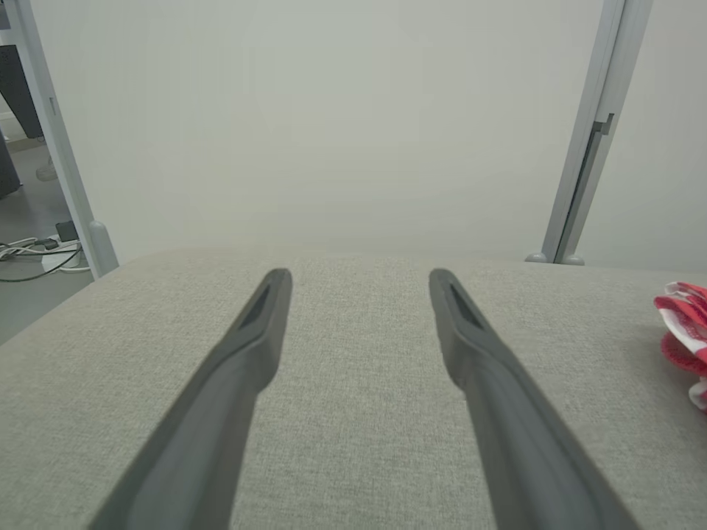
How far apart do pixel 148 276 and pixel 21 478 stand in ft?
0.806

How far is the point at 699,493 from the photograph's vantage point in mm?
177

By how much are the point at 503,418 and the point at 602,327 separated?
0.981ft

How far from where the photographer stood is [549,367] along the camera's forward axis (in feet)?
0.846

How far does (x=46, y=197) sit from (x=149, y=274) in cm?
186.5

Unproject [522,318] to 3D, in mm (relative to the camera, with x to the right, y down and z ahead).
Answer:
(150, 47, 313)

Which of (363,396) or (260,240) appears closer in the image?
(363,396)

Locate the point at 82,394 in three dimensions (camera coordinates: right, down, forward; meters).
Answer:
(-0.189, 0.091, 0.258)

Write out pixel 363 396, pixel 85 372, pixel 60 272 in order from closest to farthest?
pixel 363 396 < pixel 85 372 < pixel 60 272

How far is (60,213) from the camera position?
157.2 cm

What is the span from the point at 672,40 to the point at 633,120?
0.403ft

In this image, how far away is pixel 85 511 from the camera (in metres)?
0.189

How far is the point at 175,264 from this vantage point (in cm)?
44.8

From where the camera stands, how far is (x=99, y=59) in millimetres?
689

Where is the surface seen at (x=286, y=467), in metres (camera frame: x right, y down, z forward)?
(-0.037, 0.113, 0.206)

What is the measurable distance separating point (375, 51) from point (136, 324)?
0.543m

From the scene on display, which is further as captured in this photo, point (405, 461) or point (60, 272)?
point (60, 272)

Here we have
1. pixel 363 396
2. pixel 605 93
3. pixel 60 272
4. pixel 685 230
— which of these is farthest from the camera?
pixel 60 272

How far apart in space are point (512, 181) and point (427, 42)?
28.6 cm

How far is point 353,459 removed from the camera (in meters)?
0.207

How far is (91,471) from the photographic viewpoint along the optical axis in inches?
8.19

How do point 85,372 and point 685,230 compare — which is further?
point 685,230

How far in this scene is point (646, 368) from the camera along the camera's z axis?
0.828 ft
